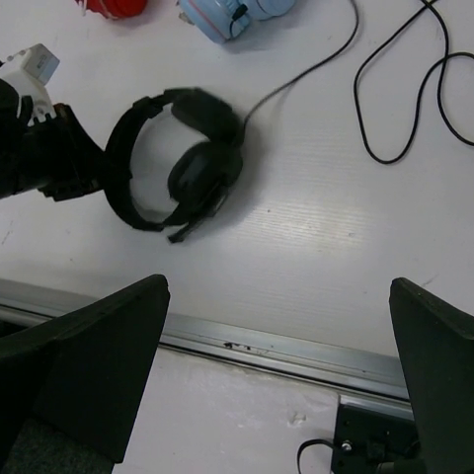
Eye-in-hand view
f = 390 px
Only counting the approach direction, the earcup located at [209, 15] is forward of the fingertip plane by 0.37 m.
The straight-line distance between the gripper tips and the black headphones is 0.28 m.
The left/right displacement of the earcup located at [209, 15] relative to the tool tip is 0.09 m to the left.
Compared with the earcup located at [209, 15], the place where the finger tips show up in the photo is lower.
